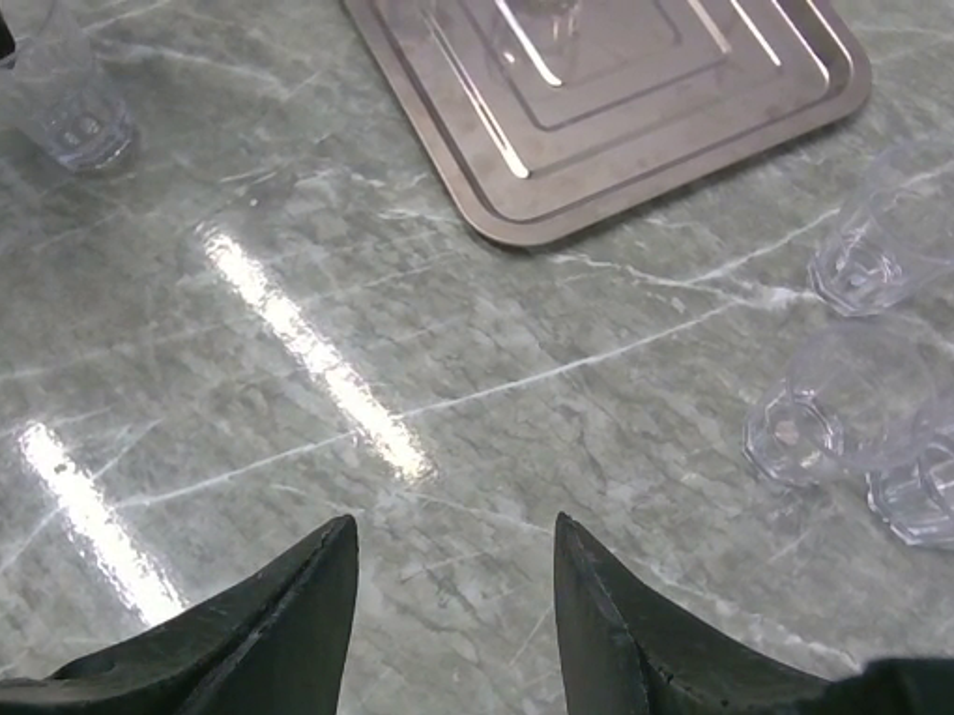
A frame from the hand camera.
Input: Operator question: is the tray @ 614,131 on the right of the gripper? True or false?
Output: True.
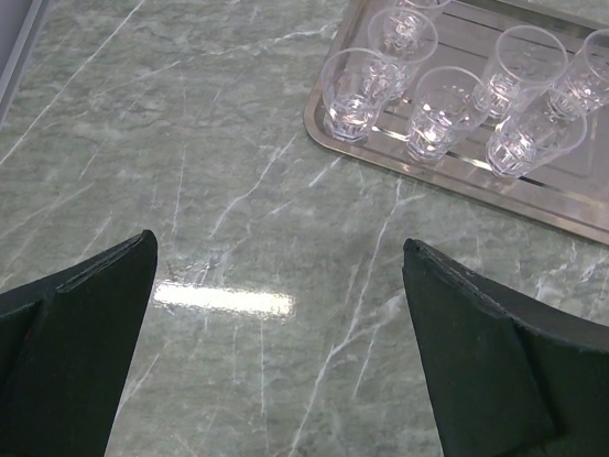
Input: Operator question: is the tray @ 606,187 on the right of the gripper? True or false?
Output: True.
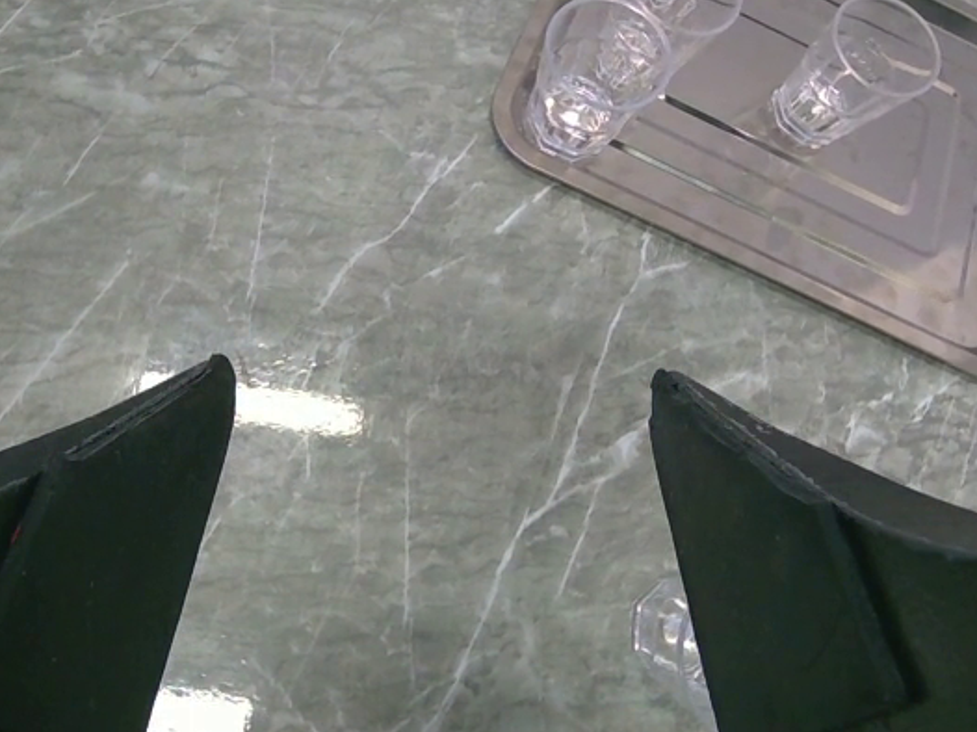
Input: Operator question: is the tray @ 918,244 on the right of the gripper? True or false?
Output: True.
